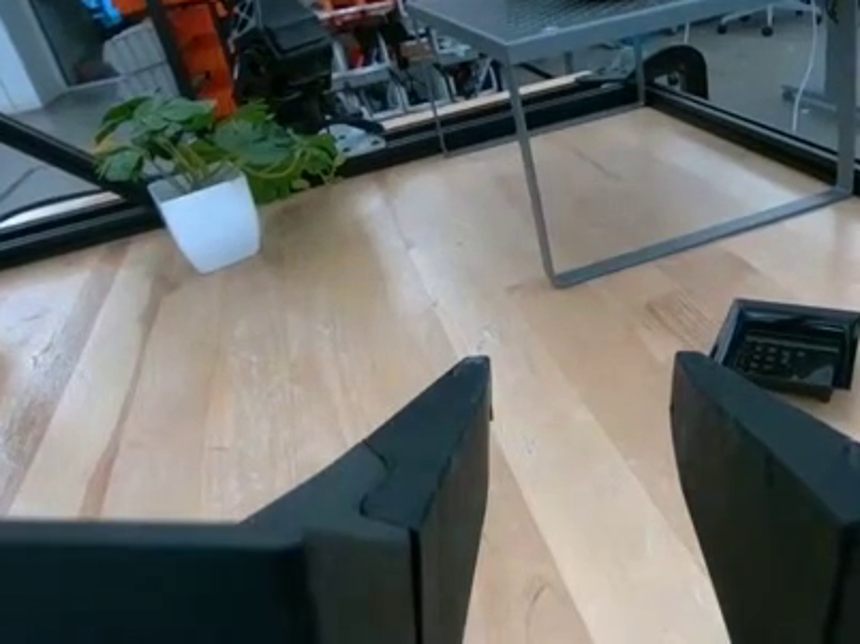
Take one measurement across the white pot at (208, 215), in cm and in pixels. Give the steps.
Real span ≈ 6.4 cm
Edge pixels: (170, 231), (253, 203)
Span in the image = √((253 − 170)² + (231 − 203)²) = 88 px
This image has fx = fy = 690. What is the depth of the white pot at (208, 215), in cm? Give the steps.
Distance from the camera = focal length × real span ÷ span in the image = 690 × 6.4 ÷ 88 = 50.2 cm
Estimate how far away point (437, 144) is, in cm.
72.8
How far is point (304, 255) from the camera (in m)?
0.56
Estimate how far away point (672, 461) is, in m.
0.30
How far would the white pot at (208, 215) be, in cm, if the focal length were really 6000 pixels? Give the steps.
Distance from the camera = focal length × real span ÷ span in the image = 6000 × 6.4 ÷ 88 = 436.4 cm
